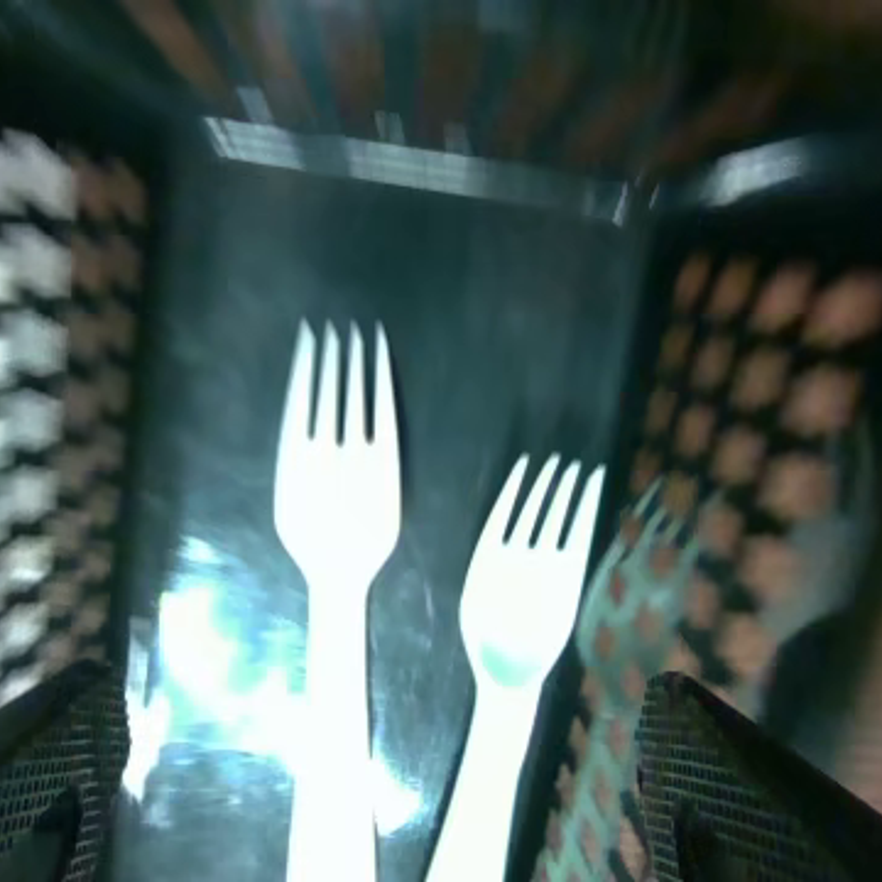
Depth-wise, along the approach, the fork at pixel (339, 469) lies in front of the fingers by 80 mm.
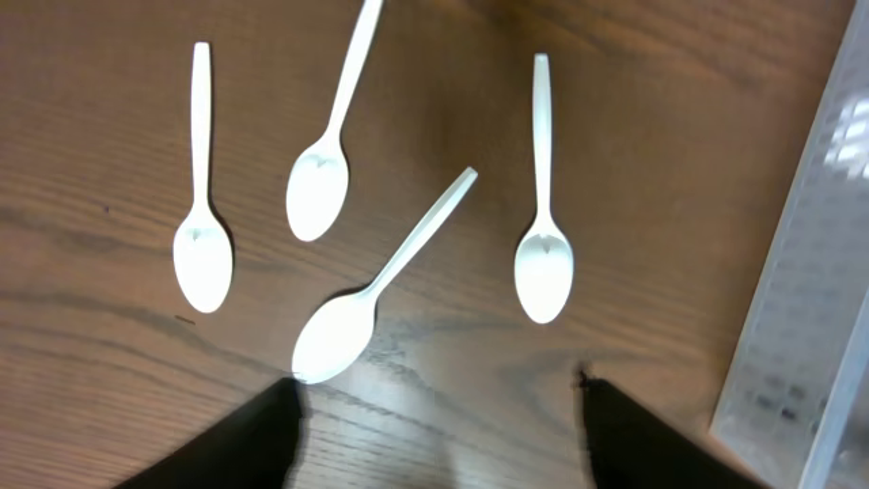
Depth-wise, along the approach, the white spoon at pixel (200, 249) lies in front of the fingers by 177 mm.
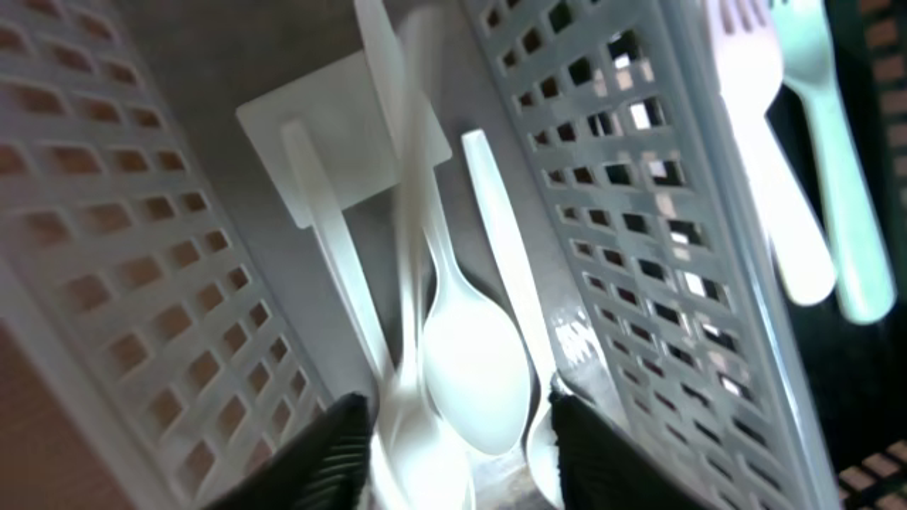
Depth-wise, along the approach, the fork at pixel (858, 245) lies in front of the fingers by 94 mm.
